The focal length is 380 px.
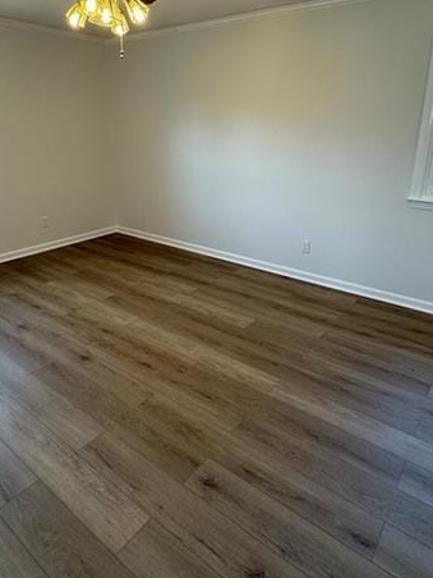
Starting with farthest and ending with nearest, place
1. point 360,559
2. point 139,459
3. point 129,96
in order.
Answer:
point 129,96 → point 139,459 → point 360,559

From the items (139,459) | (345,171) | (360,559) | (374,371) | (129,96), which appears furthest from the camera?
(129,96)

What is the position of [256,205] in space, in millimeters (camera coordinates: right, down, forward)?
(407, -921, 3929)

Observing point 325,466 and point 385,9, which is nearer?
point 325,466

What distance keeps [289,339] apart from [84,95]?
3805mm

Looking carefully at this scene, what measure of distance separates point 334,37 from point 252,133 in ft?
3.56

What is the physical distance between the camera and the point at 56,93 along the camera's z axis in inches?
160

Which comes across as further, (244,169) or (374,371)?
(244,169)

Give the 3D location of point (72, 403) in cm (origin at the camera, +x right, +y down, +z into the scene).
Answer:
(-82, 61, 223)

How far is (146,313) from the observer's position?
3194 millimetres

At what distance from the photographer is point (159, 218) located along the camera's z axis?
15.8ft

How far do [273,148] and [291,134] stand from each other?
0.22 m

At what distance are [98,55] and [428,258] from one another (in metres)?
4.31

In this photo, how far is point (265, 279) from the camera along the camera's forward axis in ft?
12.8

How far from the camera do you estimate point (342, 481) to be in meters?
1.86

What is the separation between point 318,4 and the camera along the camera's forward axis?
291 cm

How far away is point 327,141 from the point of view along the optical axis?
3.29 metres

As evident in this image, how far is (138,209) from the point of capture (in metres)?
4.98

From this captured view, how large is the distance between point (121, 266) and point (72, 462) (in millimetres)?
2520

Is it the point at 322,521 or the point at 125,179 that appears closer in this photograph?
the point at 322,521

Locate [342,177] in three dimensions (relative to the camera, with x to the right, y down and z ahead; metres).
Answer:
(1.12, -1.03, 3.33)

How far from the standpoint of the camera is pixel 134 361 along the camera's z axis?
2603mm

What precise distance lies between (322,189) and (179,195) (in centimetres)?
177
